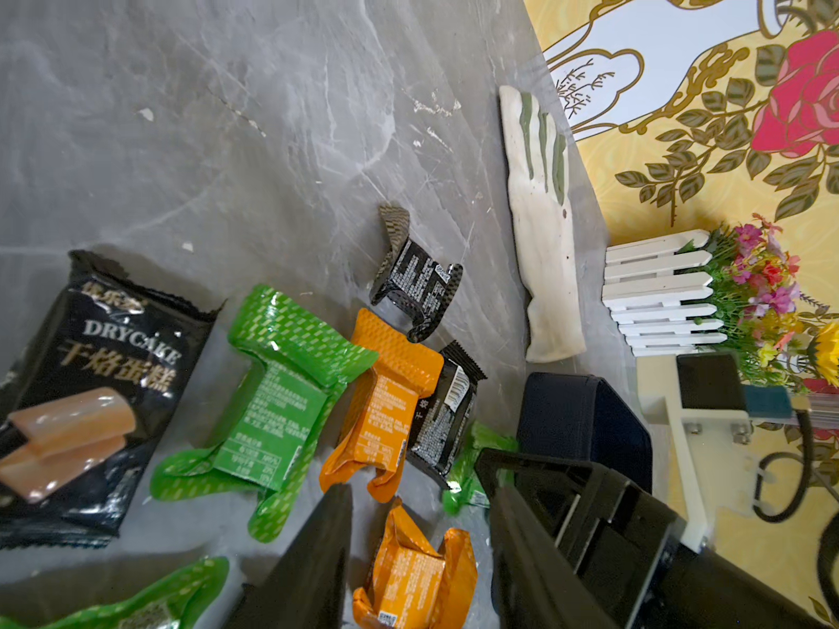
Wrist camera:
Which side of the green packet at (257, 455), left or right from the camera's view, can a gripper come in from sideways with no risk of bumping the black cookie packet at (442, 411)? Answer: left
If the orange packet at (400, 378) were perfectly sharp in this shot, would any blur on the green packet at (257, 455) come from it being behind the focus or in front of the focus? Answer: in front of the focus
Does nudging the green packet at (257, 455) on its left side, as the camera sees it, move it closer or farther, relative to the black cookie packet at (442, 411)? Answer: closer
